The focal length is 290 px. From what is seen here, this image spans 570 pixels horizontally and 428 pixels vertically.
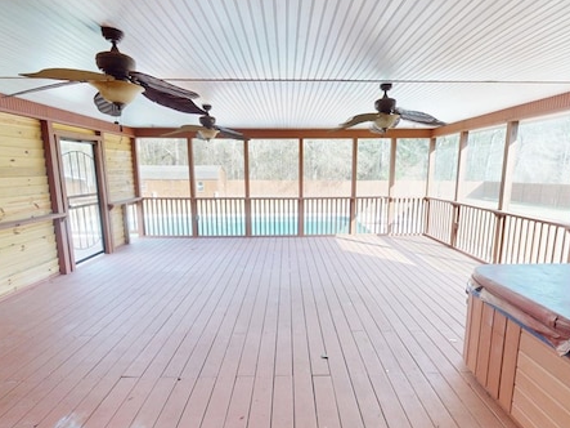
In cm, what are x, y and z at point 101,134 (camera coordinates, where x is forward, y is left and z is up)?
(555, 340, 147)

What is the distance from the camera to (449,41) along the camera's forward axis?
2198 mm

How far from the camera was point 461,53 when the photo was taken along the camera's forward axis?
2.41 metres

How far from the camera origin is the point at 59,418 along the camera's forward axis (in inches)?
73.3

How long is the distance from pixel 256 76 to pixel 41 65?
1939mm

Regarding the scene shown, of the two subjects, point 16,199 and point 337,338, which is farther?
point 16,199

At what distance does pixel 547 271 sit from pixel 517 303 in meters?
0.69

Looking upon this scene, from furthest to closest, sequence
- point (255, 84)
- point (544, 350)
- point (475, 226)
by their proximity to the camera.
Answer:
point (475, 226) > point (255, 84) > point (544, 350)

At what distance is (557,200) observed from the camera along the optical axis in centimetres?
427

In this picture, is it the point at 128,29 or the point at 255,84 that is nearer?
the point at 128,29

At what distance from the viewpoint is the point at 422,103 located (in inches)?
168

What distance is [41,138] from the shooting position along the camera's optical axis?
169 inches

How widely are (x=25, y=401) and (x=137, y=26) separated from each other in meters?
2.64

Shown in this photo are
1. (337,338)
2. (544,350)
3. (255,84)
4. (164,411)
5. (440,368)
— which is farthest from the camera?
(255,84)

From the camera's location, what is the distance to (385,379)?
211 cm

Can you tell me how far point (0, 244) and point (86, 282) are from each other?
1048mm

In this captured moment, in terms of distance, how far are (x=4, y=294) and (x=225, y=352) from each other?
3162 mm

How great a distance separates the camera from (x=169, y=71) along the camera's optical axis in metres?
2.87

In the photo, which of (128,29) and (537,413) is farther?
(128,29)

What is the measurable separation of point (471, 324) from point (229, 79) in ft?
10.5

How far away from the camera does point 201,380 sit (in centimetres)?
216

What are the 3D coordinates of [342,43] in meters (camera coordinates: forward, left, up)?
(2.24, -0.46, 1.32)

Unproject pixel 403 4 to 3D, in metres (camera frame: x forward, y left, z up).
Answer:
(1.72, -0.72, 1.25)
